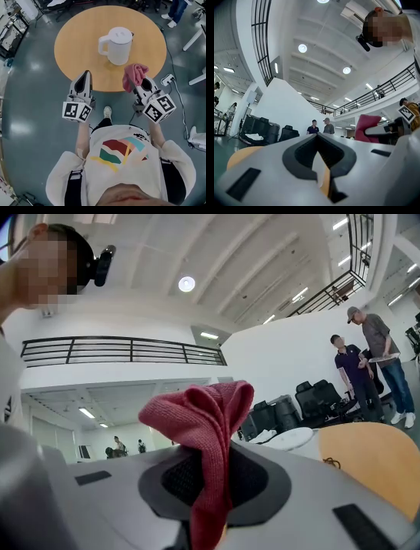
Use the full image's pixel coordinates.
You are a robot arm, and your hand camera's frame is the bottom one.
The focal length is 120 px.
Looking at pixel x=199, y=356 and pixel x=302, y=352, the one further back is pixel x=199, y=356.
Pixel x=225, y=279 has a depth from the camera of 411 cm.
Pixel x=270, y=373 appears at a camera distance of 289 cm.
Pixel x=299, y=388 has a depth from the camera of 201 cm.
Of pixel x=226, y=291 and pixel x=154, y=322, the lower depth value goes to pixel x=154, y=322.
